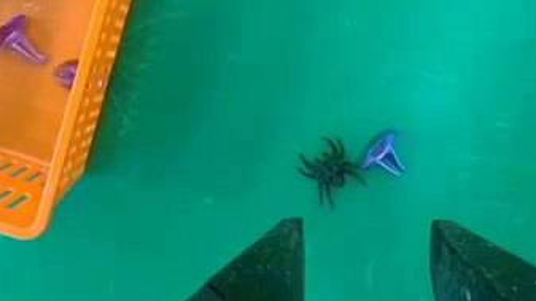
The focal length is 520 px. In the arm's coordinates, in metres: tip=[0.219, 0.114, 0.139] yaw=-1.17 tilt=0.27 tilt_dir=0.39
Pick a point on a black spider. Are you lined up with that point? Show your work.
Black spider: at (326, 166)
Where the gripper would land: (343, 168)
Error right in the image ≈ -0.008 m
Error up in the image ≈ 0.001 m
Image right, in the arm's axes = (cos(yaw), sin(yaw)) = (cos(-1.17), sin(-1.17)) = (0.390, -0.921)
Image up, in the arm's axes = (-sin(yaw), cos(yaw)) = (0.921, 0.390)
Move = error right × image right + error up × image up = -0.008 × (0.390, -0.921) + 0.001 × (0.921, 0.390) = (-0.002, 0.008) m
New position = tip + move = (0.219, 0.114) + (-0.002, 0.008) = (0.217, 0.122) m
Length of the move = √((-0.002)² + 0.008²) = 0.008 m
Lined up (within 0.02 m)? 0.008 < 0.02, so yes
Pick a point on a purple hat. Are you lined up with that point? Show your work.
Purple hat: at (384, 153)
Where the gripper would land: (343, 168)
Error right in the image ≈ 0.019 m
Error up in the image ≈ 0.008 m
Image right, in the arm's axes = (cos(yaw), sin(yaw)) = (cos(-1.17), sin(-1.17)) = (0.390, -0.921)
Image up, in the arm's axes = (-sin(yaw), cos(yaw)) = (0.921, 0.390)
Move = error right × image right + error up × image up = 0.019 × (0.390, -0.921) + 0.008 × (0.921, 0.390) = (0.015, -0.014) m
New position = tip + move = (0.219, 0.114) + (0.015, -0.014) = (0.234, 0.100) m
Length of the move = √(0.015² + (-0.014)²) = 0.021 m
Lined up (within 0.02 m)? 0.021 ≥ 0.02, so no
